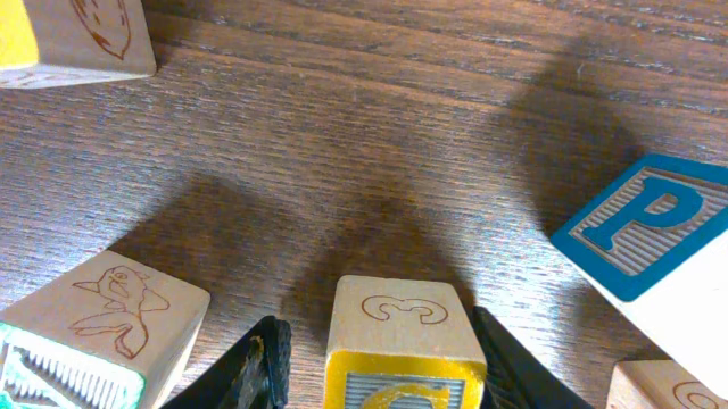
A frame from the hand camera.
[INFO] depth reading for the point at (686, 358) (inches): 2.6
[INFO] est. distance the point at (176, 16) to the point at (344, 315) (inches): 2.9
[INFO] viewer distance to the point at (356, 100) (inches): 3.3
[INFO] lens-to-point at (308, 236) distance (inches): 3.6
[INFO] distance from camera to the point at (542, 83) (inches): 3.2
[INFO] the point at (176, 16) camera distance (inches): 3.1
